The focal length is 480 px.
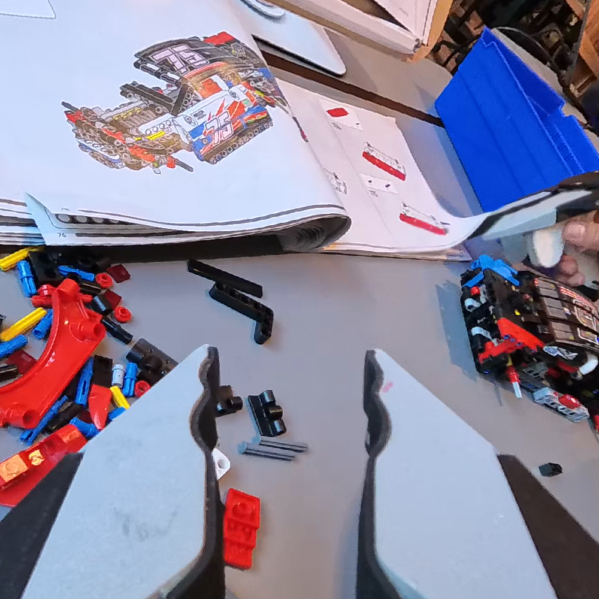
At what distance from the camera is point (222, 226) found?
278mm

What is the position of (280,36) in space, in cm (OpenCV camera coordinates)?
(-2.1, -25.5, 55.4)

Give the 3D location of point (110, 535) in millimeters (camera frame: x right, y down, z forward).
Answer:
(-30, 37, 70)

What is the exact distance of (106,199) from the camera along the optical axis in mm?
249

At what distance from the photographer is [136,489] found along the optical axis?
7.9 centimetres

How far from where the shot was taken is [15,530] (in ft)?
0.23

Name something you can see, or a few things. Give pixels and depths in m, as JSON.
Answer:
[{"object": "open instruction booklet", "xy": [104, 115], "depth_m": 0.286}, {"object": "half-built car", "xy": [546, 339], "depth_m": 0.402}, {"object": "small red plate", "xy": [241, 526], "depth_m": 0.198}, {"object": "big red curved panel", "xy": [36, 371], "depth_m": 0.190}, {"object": "desk", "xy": [353, 321], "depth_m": 0.349}]

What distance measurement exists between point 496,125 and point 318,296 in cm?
44.4

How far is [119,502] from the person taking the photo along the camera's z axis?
76 mm

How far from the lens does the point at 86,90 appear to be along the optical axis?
290 millimetres

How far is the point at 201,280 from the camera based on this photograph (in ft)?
0.93

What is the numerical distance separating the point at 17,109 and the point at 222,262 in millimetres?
124

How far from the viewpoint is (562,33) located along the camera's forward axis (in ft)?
11.59
